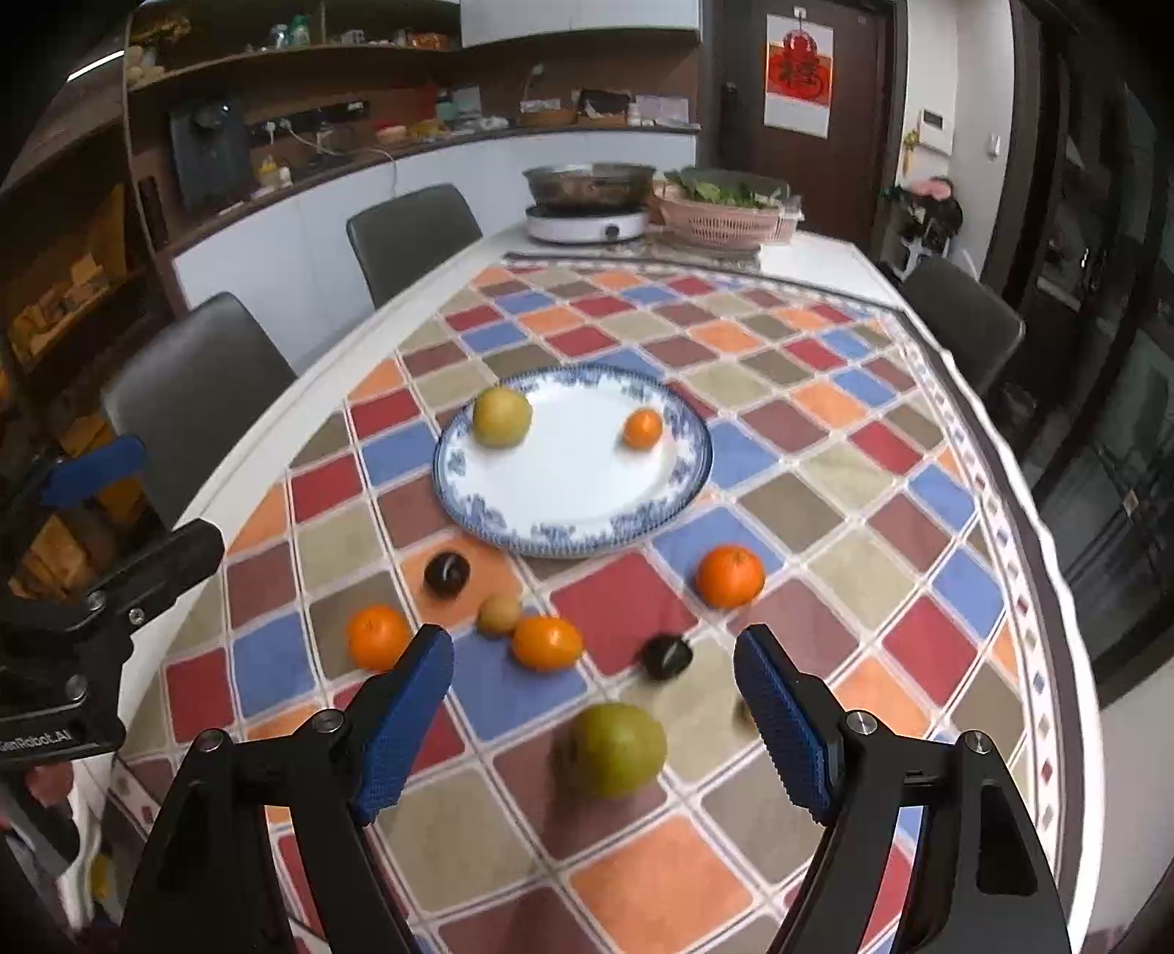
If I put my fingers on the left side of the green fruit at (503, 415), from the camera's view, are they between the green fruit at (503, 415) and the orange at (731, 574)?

no

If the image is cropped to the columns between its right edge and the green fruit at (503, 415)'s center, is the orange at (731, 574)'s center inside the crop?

yes

